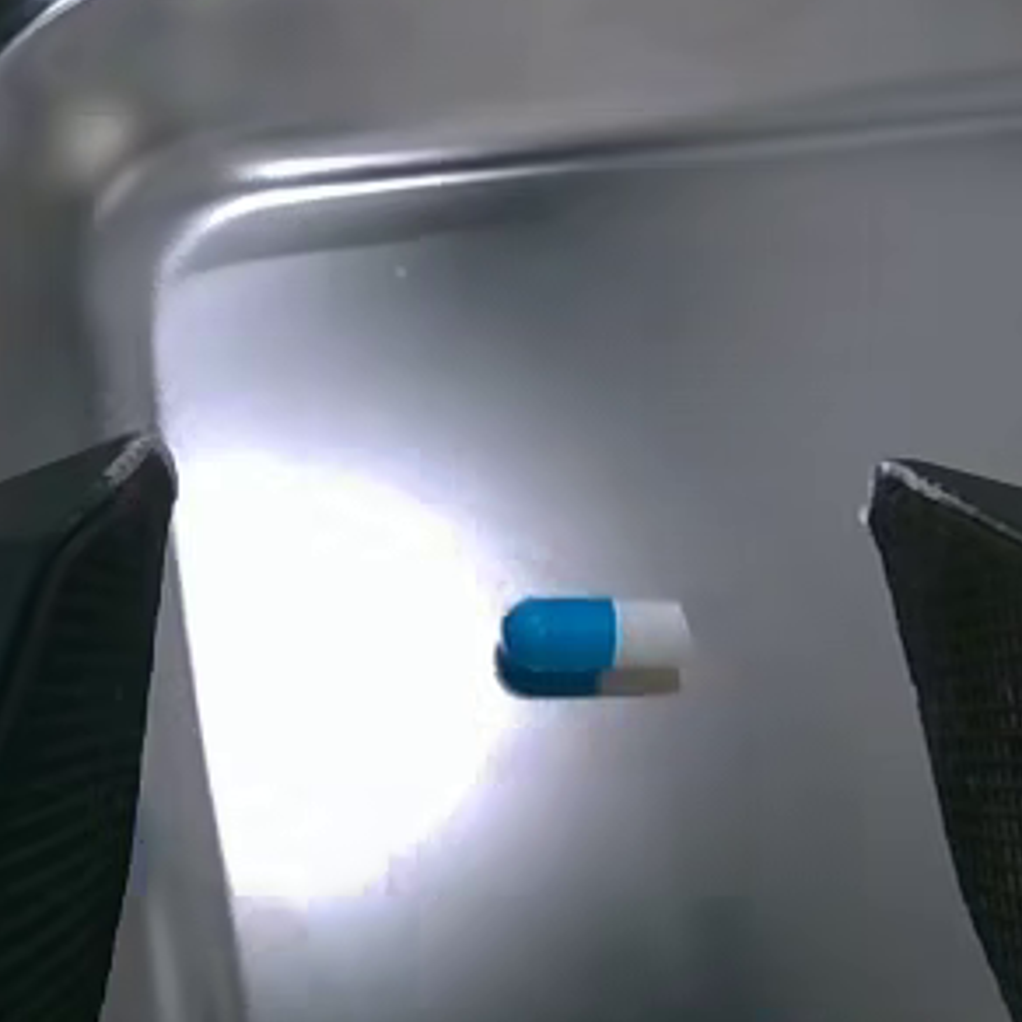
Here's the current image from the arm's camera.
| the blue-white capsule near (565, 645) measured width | 0.011 meters |
